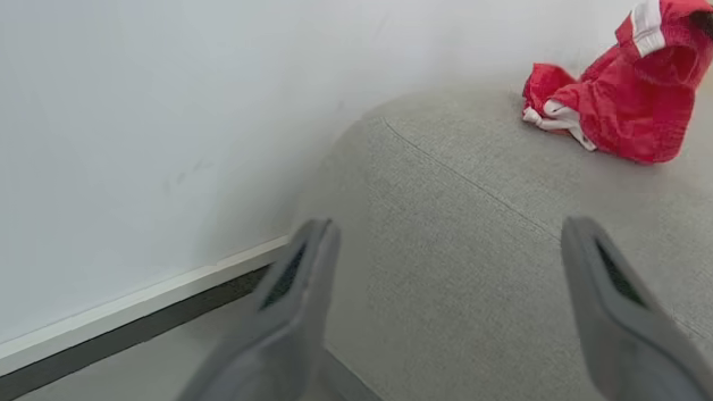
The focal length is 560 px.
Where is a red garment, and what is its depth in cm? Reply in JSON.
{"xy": [628, 93], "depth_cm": 47.4}
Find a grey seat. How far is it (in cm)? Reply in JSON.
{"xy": [511, 333], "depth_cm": 42.1}
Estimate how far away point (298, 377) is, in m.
0.086
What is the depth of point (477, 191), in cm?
44.9
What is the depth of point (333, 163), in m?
0.516
